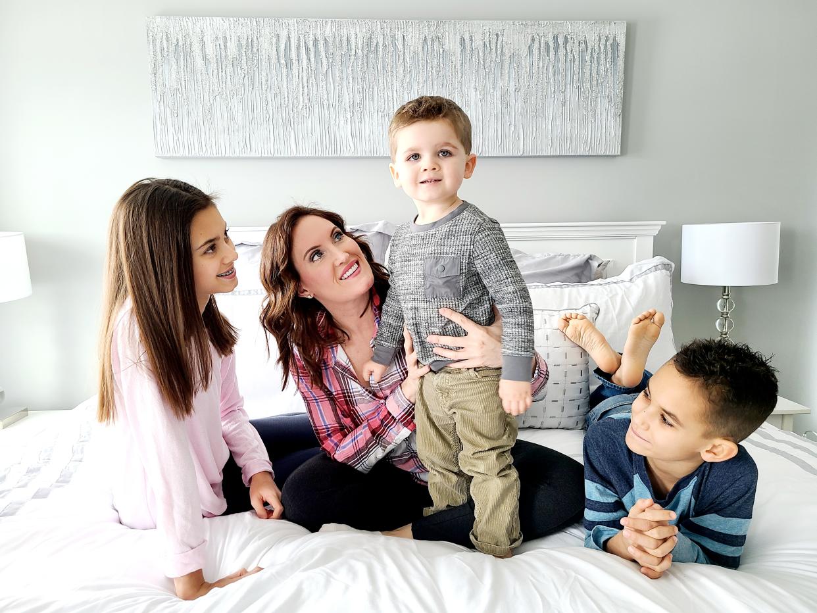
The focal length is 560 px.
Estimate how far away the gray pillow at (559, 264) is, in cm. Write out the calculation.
Endpoints: (512, 255), (608, 262)
Real span ~ 38.4 cm
Span in pixels = sqrt((608 - 512)**2 + (262 - 255)**2) = 96 px
Depth = focal length * real span / span in pixels = 560 * 38.4 / 96 = 224.0 cm
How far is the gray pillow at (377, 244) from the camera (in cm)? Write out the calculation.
Endpoints: (347, 227), (396, 227)
Real span ~ 19.6 cm
Span in pixels = 396 - 347 = 49 px
Depth = focal length * real span / span in pixels = 560 * 19.6 / 49 = 224.0 cm
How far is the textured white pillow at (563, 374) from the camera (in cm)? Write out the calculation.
Endpoints: (564, 310), (552, 428)
Real span ~ 34.2 cm
Span in pixels = sqrt((564 - 552)**2 + (428 - 310)**2) = 119 px
Depth = focal length * real span / span in pixels = 560 * 34.2 / 119 = 160.9 cm
